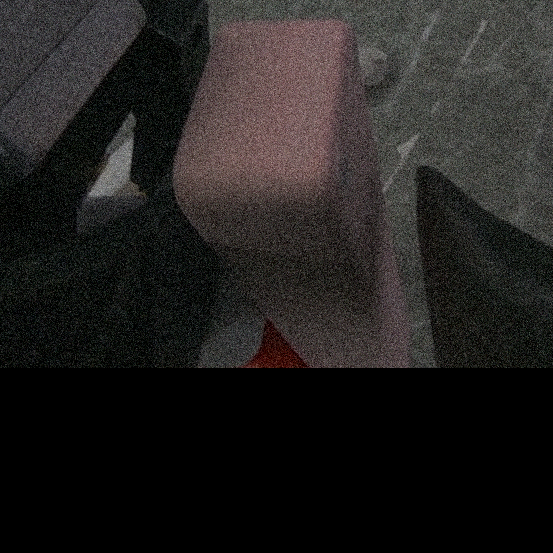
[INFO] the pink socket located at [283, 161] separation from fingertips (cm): 6
